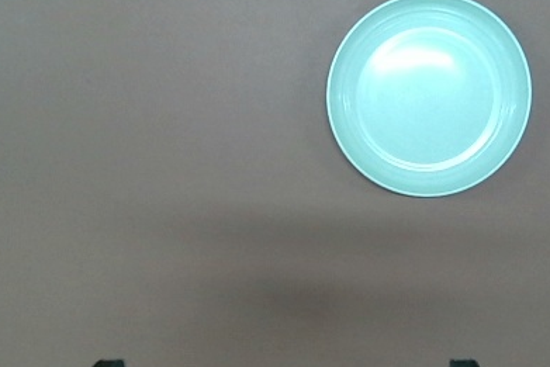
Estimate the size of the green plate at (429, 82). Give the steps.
Physical size ≈ 19.7 cm
Edge pixels: (356, 167), (501, 22)
Apparent size = sqrt((501 - 356)^2 + (167 - 22)^2) = 205 px
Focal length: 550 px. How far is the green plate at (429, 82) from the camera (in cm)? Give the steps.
Distance from the camera = focal length * physical size / apparent size = 550 * 19.7 / 205 = 52.9 cm
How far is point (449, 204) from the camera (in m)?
0.563
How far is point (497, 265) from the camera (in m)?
0.567
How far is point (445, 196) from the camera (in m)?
0.562
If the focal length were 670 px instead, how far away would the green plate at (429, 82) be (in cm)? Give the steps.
Distance from the camera = focal length * physical size / apparent size = 670 * 19.7 / 205 = 64.4 cm
